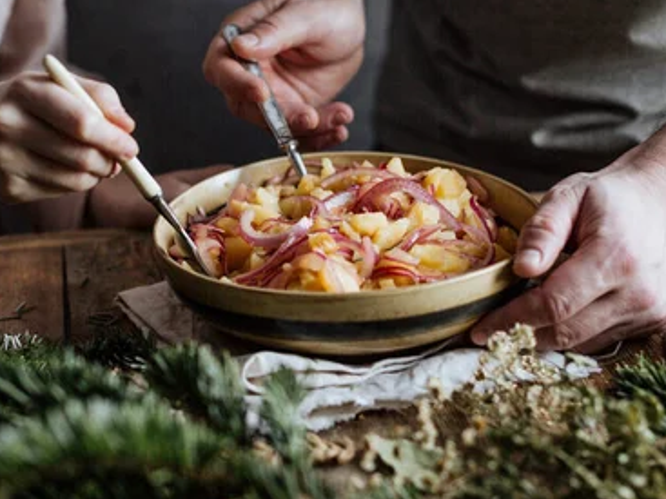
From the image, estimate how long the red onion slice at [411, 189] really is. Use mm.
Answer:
close to 74 mm
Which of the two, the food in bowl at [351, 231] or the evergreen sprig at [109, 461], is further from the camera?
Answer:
The food in bowl lies farther out.
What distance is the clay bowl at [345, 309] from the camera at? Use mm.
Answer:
The clay bowl at [345, 309] sits about 1059 mm away.
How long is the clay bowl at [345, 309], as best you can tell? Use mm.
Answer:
Approximately 236 mm.
